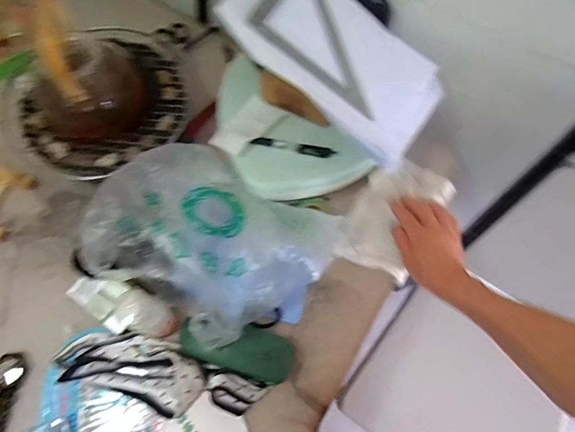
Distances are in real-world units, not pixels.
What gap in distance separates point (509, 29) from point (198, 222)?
0.501 m

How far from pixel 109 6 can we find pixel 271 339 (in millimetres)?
698

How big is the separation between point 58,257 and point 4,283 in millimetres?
81

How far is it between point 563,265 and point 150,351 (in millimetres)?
710

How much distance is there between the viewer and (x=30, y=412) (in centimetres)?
52.7

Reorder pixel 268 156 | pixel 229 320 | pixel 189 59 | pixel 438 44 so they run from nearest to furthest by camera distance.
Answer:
pixel 229 320, pixel 268 156, pixel 438 44, pixel 189 59

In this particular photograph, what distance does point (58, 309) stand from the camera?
0.579m

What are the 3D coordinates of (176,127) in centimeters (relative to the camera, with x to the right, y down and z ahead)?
(-16.4, -13.0, 58.9)

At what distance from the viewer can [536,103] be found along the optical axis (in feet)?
2.016

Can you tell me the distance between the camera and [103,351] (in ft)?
1.782

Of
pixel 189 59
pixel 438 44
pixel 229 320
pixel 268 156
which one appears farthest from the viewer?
pixel 189 59

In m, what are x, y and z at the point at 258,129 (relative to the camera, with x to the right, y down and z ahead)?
(-0.043, -0.128, 0.589)

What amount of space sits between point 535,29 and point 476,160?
272 millimetres

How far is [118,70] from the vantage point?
561 millimetres

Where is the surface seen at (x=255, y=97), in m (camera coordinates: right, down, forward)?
(-0.049, -0.179, 0.605)

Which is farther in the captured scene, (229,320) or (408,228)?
(408,228)

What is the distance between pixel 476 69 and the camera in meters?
0.642

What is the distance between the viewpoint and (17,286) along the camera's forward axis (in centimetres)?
58.7

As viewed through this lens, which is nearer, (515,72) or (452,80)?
(515,72)

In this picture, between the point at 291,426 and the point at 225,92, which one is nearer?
the point at 291,426

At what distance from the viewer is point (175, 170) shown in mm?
495

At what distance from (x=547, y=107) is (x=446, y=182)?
0.181m

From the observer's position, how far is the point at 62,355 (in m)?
0.539
